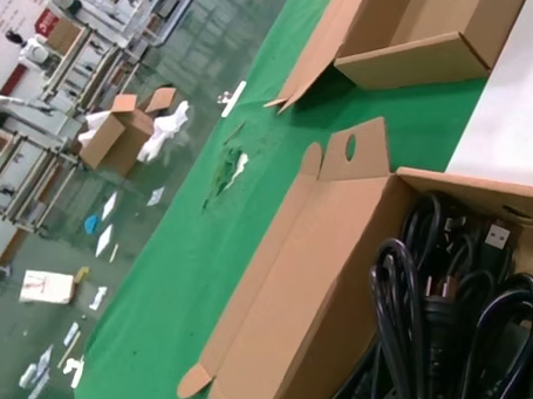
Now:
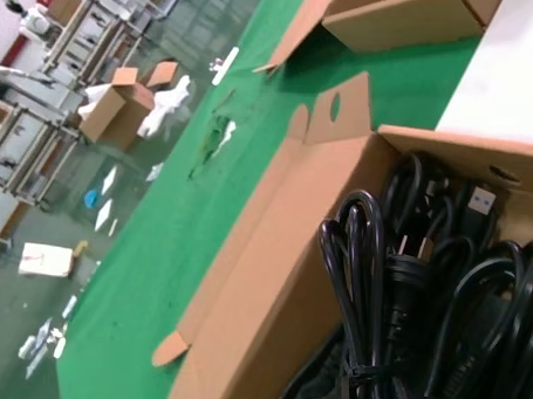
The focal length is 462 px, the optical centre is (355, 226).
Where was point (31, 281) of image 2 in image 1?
[30, 308]
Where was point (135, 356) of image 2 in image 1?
[157, 385]
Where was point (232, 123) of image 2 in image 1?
[244, 155]
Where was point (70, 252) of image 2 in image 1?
[71, 278]
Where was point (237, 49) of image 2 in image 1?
[244, 83]
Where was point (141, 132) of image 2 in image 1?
[140, 157]
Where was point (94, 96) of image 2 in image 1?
[94, 123]
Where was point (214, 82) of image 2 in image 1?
[223, 114]
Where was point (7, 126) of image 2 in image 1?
[7, 154]
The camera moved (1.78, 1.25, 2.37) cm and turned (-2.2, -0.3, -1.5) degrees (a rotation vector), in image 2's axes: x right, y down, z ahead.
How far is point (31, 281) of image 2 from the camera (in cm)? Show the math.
Match in image 1: (30, 308)
Lens distortion: too large to triangulate
Depth by eye ≈ 458.0 cm
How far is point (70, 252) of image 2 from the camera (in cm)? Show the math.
Match in image 1: (71, 278)
Lens distortion: small
With the camera's turn undone = (71, 278) rotated by (2.2, 0.3, 1.5) degrees = (74, 253)
Disparity in x = 74 - 70 = 4 px, too small to triangulate
Depth by eye ≈ 384.4 cm
